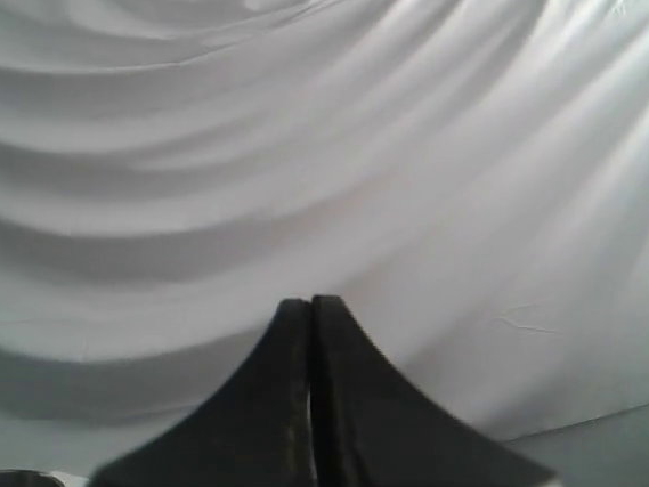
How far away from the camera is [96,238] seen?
4.238 feet

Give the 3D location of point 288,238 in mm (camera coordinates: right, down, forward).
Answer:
(-83, -10, 1274)

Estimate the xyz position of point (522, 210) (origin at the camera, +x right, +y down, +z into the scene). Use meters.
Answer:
(0.427, -0.072, 1.230)

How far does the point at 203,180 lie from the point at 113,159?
21.5 centimetres

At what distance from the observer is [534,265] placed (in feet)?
4.026

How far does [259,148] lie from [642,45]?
0.851 metres

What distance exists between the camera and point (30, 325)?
51.57 inches

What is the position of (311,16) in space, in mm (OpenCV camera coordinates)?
(-29, -524, 1274)

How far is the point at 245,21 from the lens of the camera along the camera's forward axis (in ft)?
4.246

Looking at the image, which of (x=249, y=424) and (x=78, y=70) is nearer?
(x=249, y=424)

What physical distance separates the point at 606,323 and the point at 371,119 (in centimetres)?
65.8

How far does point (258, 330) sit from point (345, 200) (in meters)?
0.354

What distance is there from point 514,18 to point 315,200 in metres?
0.597

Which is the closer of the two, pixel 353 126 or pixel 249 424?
pixel 249 424

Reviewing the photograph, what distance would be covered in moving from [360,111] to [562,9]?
48.6 cm

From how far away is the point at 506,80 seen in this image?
4.053ft

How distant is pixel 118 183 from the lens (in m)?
1.289

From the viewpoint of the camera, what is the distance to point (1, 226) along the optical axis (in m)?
1.298

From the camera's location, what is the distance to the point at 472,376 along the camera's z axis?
4.083 ft

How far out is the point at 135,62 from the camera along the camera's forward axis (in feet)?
4.206
